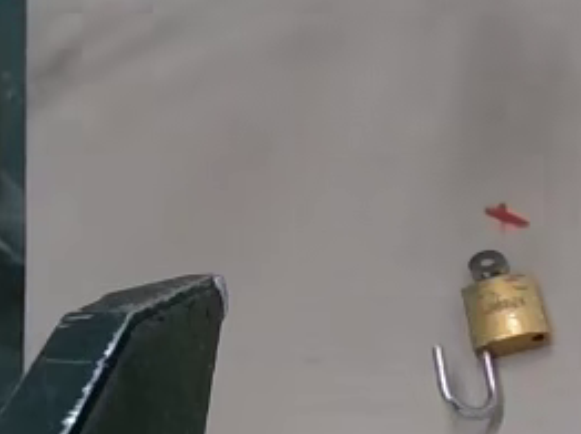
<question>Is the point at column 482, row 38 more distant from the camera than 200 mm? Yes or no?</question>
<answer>Yes.</answer>
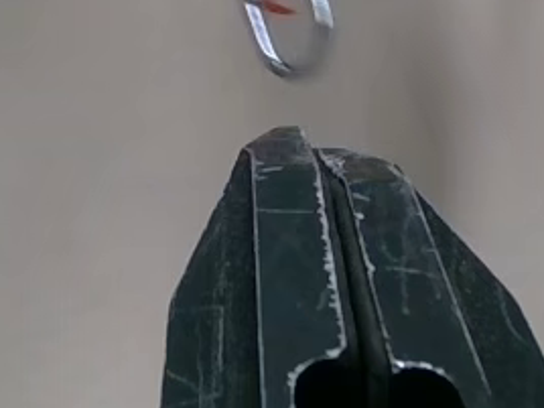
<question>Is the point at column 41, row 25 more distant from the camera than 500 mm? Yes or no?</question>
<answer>No.</answer>
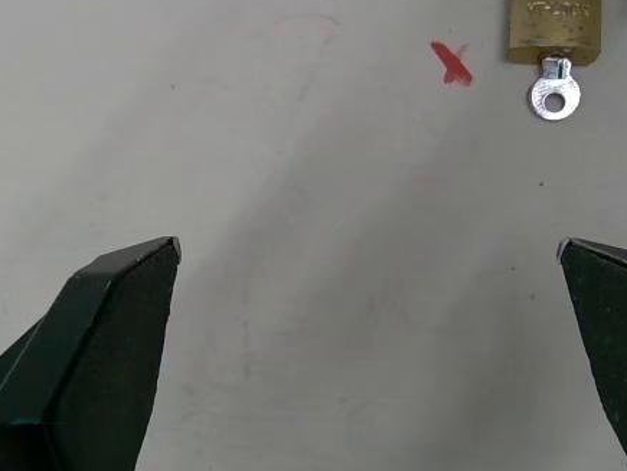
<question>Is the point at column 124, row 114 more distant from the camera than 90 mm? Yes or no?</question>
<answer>Yes.</answer>
